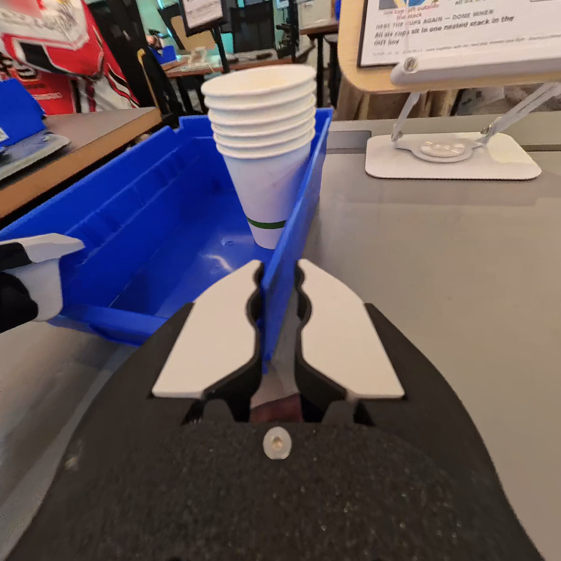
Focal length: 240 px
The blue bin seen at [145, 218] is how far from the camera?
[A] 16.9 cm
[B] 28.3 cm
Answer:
[B]
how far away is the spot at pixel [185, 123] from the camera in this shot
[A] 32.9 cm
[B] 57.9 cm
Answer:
[A]
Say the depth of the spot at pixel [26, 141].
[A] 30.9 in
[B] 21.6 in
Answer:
[B]
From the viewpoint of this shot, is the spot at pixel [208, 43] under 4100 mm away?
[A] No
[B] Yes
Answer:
[B]
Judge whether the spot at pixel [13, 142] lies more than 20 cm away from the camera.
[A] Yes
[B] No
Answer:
[A]
